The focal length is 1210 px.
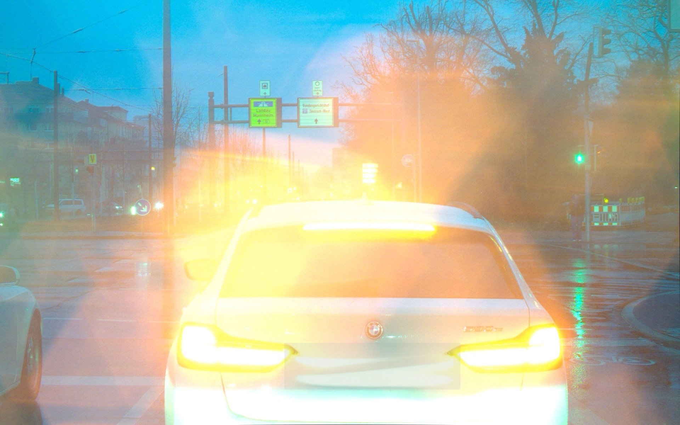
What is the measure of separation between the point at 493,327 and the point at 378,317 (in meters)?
0.46

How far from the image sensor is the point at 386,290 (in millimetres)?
4882

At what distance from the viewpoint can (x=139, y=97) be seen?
4879 cm

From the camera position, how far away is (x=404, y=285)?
16.0 feet

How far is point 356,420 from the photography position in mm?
4845

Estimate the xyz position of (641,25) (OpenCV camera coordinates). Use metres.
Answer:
(4.13, -2.46, 16.49)

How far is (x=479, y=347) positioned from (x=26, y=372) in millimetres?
4384

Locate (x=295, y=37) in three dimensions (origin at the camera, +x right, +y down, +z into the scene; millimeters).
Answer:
(-2404, -9611, 68881)

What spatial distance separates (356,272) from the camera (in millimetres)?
4899

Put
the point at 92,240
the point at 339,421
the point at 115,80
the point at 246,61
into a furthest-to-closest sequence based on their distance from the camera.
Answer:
the point at 246,61, the point at 115,80, the point at 92,240, the point at 339,421

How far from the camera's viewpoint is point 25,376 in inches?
326

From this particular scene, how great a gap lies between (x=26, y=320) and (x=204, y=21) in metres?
61.5

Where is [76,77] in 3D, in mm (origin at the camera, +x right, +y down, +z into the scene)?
(-10384, -5182, 48198)

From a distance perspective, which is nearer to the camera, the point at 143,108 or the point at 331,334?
the point at 331,334

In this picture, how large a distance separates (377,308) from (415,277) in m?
0.20

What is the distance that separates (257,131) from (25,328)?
61.3 meters

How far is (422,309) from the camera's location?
485cm

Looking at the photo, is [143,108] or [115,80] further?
[115,80]

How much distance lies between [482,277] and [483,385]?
1.41 ft

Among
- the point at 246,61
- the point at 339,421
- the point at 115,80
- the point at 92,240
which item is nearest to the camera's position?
the point at 339,421

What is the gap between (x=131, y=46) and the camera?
44.3 m

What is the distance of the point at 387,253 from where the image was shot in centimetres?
488

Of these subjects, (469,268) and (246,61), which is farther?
(246,61)
